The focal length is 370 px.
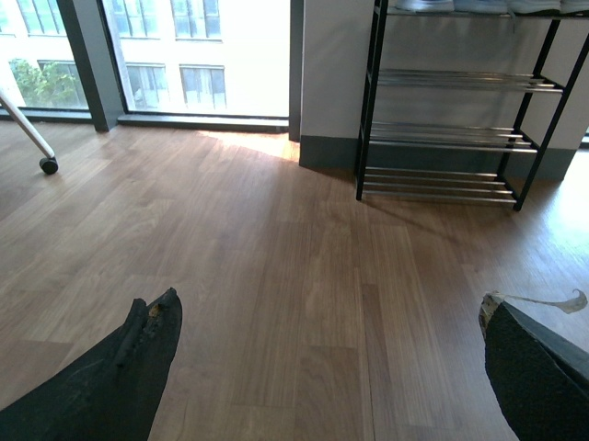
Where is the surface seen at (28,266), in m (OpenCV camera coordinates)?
(-0.639, 0.099, 0.873)

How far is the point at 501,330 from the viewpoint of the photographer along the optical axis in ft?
0.288

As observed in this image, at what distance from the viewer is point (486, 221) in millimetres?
1043

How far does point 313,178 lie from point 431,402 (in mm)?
822

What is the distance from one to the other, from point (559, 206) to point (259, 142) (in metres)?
1.087

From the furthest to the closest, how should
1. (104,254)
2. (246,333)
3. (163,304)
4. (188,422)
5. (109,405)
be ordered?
(104,254), (246,333), (188,422), (163,304), (109,405)

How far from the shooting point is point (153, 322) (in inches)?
3.27

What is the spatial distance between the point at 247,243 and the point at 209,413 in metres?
0.453

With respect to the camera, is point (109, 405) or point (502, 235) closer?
point (109, 405)

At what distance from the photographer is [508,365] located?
0.280 ft

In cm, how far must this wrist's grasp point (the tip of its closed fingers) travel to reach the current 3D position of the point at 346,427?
56.8

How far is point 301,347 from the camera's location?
2.284 ft

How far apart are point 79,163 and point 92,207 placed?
0.349 metres

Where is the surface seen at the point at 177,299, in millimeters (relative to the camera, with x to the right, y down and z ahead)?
(-31, 19, 96)

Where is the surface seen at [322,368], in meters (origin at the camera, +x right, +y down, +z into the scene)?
(0.051, 0.258, 0.661)

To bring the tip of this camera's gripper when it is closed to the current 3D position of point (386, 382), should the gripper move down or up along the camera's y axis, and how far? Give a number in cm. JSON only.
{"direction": "down", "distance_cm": 25.2}

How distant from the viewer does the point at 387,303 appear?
2.574ft

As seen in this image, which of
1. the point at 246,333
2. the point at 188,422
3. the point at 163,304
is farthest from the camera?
the point at 246,333

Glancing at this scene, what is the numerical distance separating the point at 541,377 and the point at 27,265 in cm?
106.1

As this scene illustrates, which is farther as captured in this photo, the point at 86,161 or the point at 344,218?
the point at 86,161

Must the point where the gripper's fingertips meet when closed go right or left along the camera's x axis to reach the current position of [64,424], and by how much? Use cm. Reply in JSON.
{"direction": "left", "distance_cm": 4.4}

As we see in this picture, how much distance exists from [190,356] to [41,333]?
0.308m

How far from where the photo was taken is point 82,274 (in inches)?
33.85

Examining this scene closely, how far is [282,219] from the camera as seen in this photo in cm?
106.0

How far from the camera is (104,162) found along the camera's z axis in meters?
1.360

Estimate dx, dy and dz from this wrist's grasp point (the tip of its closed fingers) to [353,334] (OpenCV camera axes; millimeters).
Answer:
(108, 193, 619)

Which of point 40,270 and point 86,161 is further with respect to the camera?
point 86,161
